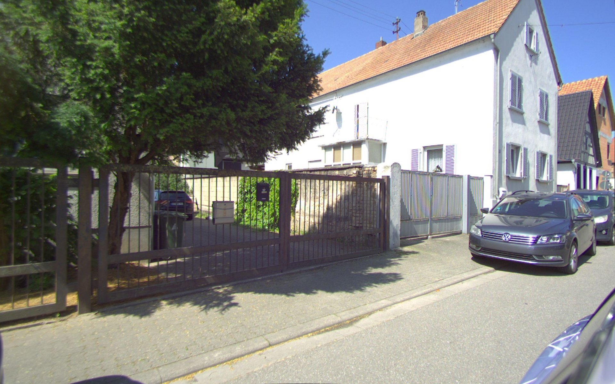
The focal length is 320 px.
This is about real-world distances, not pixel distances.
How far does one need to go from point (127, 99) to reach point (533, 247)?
22.2 ft

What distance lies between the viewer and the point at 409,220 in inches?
337

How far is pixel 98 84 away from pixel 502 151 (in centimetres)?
1252

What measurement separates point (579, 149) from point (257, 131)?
2131 centimetres

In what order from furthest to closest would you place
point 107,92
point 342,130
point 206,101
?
1. point 342,130
2. point 206,101
3. point 107,92

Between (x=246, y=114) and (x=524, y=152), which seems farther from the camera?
(x=524, y=152)

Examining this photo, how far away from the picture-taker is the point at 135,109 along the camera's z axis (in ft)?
11.1

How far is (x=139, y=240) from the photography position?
6018 mm

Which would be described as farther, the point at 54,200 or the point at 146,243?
the point at 146,243

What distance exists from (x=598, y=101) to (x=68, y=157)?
106 ft

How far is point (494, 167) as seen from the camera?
11.3 m

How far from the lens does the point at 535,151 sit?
13567mm

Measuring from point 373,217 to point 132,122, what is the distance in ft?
19.9

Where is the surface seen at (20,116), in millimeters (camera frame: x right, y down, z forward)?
(-2993, -737, 3363)

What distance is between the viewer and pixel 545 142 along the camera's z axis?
1429 cm

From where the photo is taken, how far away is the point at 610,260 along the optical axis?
22.5ft

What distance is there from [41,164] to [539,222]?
25.8 feet

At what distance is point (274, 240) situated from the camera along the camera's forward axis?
8.82m

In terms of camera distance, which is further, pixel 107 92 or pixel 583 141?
pixel 583 141

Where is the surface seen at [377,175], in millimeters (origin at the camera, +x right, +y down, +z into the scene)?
(1837, -296, 7856)

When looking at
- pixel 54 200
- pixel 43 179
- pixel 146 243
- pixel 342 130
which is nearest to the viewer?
pixel 54 200

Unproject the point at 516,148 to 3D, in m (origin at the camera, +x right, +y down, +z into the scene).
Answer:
(8.59, -1.55, 12.81)

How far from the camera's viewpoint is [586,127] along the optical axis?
18835mm
